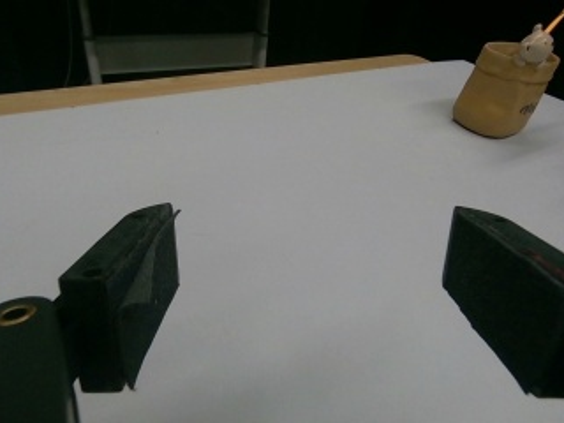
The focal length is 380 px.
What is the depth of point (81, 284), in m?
0.065
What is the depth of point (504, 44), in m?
0.410
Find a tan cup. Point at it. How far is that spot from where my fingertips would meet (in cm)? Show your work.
Where the fingertips would meet: at (306, 237), depth ≈ 11.4 cm
Tan cup: at (503, 92), depth ≈ 37.5 cm
Ahead = object depth - fingertip depth = 37.5 - 11.4 = 26.1 cm
Right of the fingertips ≈ 21.7 cm
Down from the fingertips ≈ -12.5 cm
Straight-line distance = √(ahead² + right² + down²) = √(26.1² + 21.7² + (-12.5)²) = 36.2 cm
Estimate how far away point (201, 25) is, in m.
1.677
